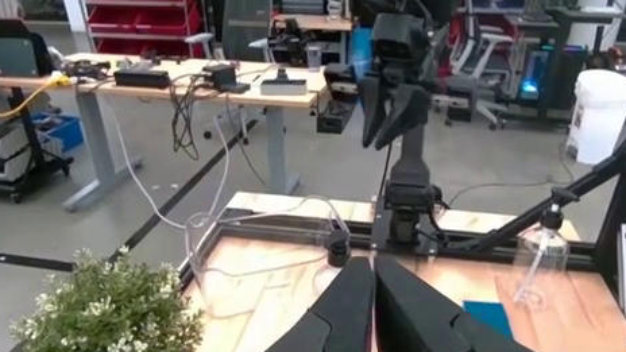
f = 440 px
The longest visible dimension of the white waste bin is 63 cm.
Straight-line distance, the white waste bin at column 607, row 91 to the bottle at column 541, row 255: 290 cm.
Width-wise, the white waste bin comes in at 35 cm.
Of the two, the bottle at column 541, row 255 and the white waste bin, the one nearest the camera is the bottle.
